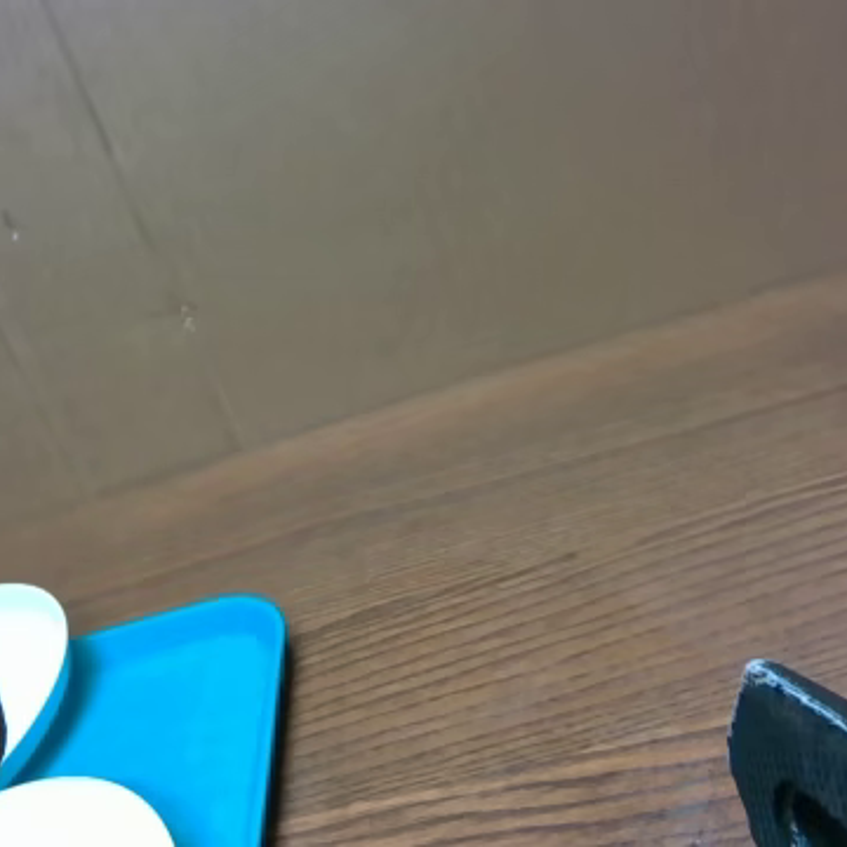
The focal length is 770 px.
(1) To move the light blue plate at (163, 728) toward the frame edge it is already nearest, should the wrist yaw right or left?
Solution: Right.
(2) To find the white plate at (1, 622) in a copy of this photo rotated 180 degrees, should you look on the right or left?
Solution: Right.
